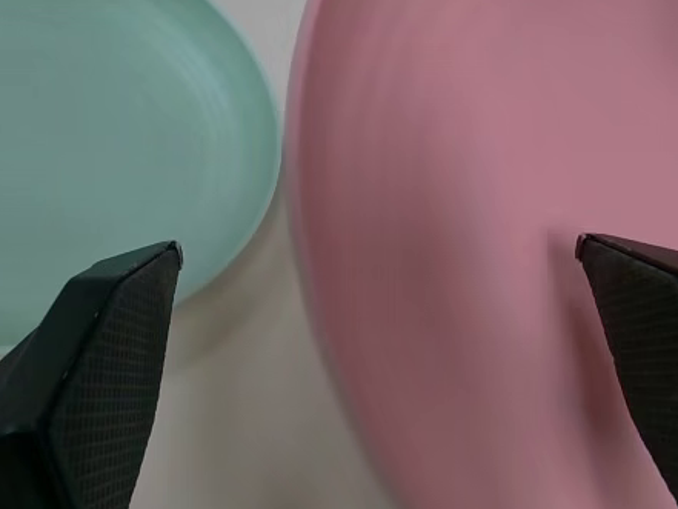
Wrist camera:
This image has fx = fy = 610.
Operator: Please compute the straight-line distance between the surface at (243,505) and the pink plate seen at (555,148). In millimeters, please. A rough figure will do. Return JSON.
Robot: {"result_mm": 127}
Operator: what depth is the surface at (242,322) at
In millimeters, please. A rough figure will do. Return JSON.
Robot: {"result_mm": 206}
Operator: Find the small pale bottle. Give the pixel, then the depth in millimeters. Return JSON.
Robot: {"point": null, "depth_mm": null}
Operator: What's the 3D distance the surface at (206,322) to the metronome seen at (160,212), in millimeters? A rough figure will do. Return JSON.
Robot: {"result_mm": null}
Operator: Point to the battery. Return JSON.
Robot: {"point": null}
